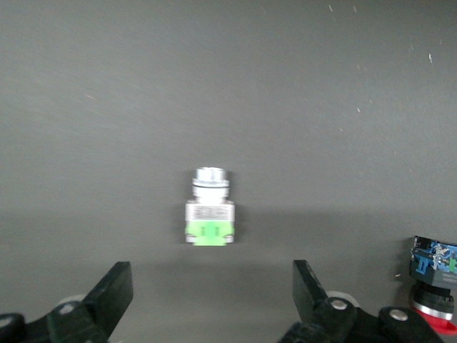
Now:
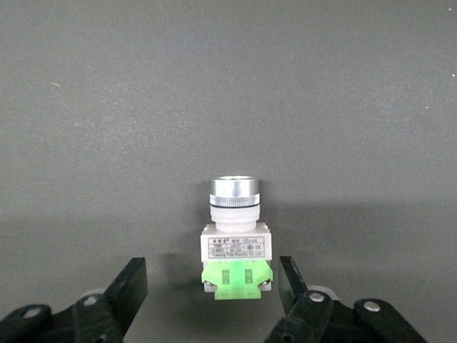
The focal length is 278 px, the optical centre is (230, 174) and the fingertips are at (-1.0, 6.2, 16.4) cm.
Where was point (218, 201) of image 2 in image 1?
[199, 183]
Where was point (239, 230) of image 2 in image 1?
[212, 202]
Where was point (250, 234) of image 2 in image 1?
[220, 204]
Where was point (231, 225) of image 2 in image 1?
[207, 199]
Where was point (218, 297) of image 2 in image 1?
[197, 244]
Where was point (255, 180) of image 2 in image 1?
[226, 171]
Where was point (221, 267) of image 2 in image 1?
[200, 225]
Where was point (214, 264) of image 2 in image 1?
[195, 222]
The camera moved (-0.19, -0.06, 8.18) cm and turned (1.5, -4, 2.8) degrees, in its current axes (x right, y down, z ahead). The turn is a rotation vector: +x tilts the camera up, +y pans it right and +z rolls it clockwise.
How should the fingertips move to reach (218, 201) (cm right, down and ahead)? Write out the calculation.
Same point in image 1: (199, 183)
Lens distortion: small
With the camera's turn undone = (199, 183) rotated by (-1.5, 4, -2.8) degrees = (219, 191)
Shift in y = 191 − 201 = -10 px
Pixels from centre = 191 − 174 = 17 px
Depth = (focal length × move down − pixels from centre × move ahead) ÷ shift = (278 × (-0.06) − 17 × 8.18) ÷ (-10) = (-16.68 − 139.06) ÷ (-10) = -155.74 ÷ (-10) = 15.6 cm
Right of the camera = (x − centre x) × depth ÷ focal length = (218 − 230) × 15.6 ÷ 278 = -0.7 cm
Down from the camera = (y − centre y) × depth ÷ focal length = (201 − 174) × 15.6 ÷ 278 = 1.5 cm
Offset = (right, down, depth) − fingertips = (-0.7, 1.5, 15.6) − (-1.0, 6.2, 16.4) = (0.3, -4.7, -0.8) cm
Is that point where the fingertips would close? no
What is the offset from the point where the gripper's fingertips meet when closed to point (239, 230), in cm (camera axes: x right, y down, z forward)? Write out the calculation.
Same point in image 1: (212, 202)
Lens distortion: small
With the camera's turn undone = (212, 202) rotated by (-1.5, 4, -2.8) degrees = (233, 210)
Shift in y = 210 − 230 = -20 px
Pixels from centre = 210 − 174 = 36 px
Depth = (focal length × move down − pixels from centre × move ahead) ÷ shift = (278 × (-0.06) − 36 × 8.18) ÷ (-20) = (-16.68 − 294.48) ÷ (-20) = -311.16 ÷ (-20) = 15.6 cm
Right of the camera = (x − centre x) × depth ÷ focal length = (239 − 230) × 15.6 ÷ 278 = 0.5 cm
Down from the camera = (y − centre y) × depth ÷ focal length = (230 − 174) × 15.6 ÷ 278 = 3.1 cm
Offset = (right, down, depth) − fingertips = (0.5, 3.1, 15.6) − (-1.0, 6.2, 16.4) = (1.5, -3.1, -0.8) cm
Is that point where the fingertips would close? no
